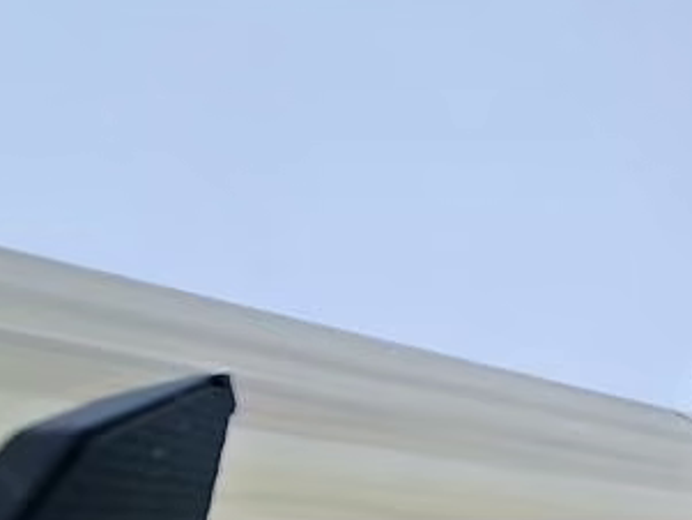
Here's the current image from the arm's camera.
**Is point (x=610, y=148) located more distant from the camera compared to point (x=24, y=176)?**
yes

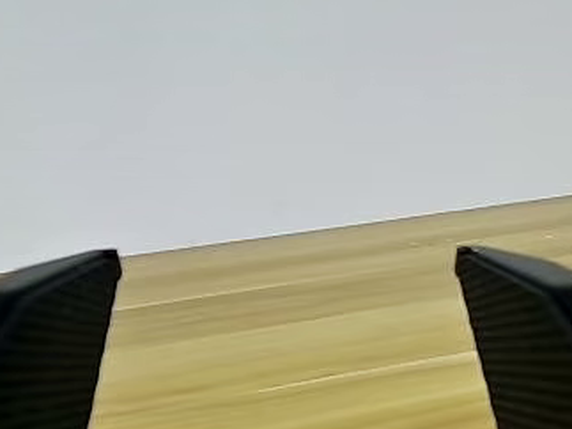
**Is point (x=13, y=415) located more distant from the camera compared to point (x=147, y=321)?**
no

